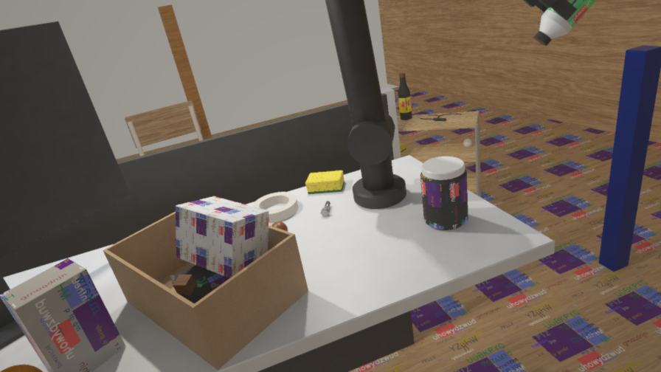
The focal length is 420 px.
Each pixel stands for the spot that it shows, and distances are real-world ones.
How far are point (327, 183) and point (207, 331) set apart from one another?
1.817ft

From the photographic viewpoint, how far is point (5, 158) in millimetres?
774

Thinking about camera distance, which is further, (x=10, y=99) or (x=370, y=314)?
(x=10, y=99)

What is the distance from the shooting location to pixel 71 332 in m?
0.63

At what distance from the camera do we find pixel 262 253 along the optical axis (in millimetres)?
718

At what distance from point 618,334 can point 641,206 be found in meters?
1.04

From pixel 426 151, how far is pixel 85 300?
1788 millimetres

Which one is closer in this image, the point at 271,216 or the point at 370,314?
the point at 370,314

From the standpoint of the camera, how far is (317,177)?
3.619ft

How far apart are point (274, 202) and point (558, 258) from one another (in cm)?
160.7

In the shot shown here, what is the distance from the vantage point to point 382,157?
91.8 cm

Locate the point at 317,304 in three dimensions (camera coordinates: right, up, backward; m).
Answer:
(-0.022, -0.201, -0.711)

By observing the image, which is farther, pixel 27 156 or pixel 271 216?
pixel 271 216

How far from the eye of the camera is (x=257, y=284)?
0.65 meters

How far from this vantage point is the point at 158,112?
8.751ft

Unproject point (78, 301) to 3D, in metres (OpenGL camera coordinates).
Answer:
(-0.377, -0.173, -0.628)

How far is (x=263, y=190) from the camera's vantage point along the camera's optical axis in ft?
4.13
